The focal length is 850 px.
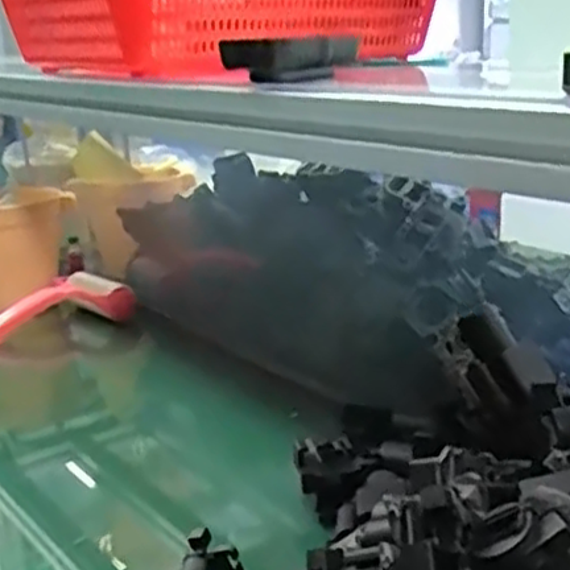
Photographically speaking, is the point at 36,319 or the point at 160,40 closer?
the point at 160,40

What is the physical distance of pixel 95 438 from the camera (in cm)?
131.8

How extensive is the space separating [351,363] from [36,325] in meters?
0.44

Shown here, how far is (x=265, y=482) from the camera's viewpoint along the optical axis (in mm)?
1031

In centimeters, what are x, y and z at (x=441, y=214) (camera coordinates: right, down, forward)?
(15.3, -6.9, 82.5)

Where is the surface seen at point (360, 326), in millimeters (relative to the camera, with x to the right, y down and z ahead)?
(70, 38, 781)

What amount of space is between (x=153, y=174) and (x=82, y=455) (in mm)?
463

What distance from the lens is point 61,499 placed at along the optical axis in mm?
1338

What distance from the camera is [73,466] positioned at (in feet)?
4.30

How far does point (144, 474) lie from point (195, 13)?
2.765 feet

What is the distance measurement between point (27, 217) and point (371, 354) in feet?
1.62

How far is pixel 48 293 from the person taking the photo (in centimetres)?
102.2

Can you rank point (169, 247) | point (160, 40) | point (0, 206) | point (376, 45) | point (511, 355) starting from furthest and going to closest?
point (169, 247) → point (0, 206) → point (376, 45) → point (160, 40) → point (511, 355)

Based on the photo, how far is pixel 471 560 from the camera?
35.4 cm

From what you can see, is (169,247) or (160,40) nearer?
(160,40)

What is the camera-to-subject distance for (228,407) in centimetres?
106.5

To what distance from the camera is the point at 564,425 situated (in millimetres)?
467

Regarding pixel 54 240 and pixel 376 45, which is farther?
pixel 54 240

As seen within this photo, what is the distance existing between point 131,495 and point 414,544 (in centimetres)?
108.4

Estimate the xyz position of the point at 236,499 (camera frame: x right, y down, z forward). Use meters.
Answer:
(-0.062, 0.277, 1.096)

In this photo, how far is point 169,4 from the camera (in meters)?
0.65

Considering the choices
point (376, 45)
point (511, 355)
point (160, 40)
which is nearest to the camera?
point (511, 355)

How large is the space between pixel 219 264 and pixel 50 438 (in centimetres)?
45.8
